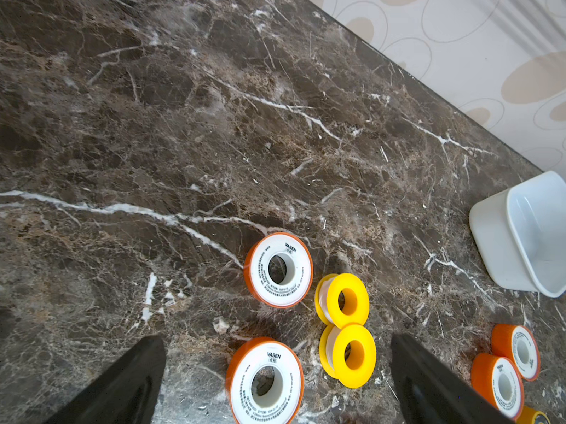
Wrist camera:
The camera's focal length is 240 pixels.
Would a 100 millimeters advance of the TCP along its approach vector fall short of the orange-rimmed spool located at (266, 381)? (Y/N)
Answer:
N
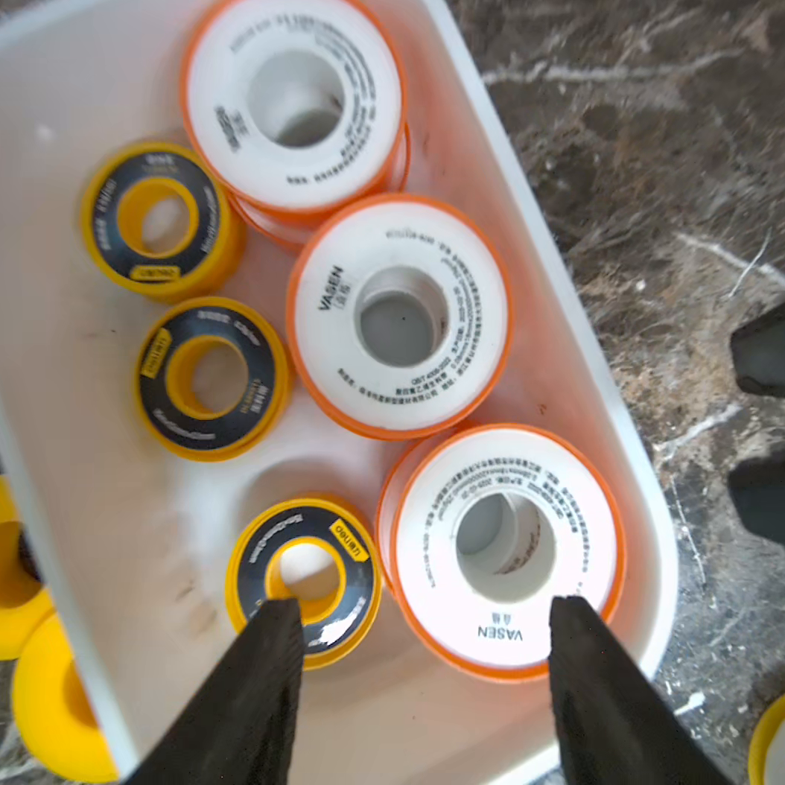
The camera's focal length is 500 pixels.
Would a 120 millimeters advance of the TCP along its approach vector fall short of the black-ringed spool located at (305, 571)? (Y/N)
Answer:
N
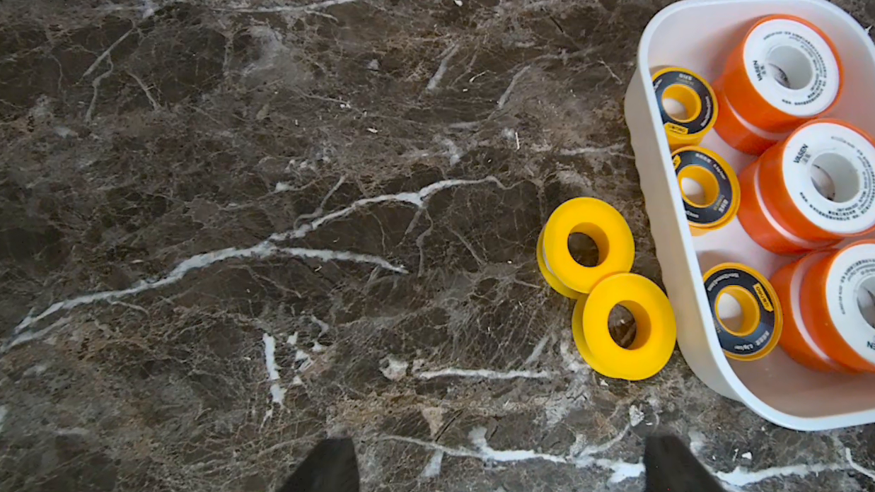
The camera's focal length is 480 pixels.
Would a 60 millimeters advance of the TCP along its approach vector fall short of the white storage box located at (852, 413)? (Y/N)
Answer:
Y
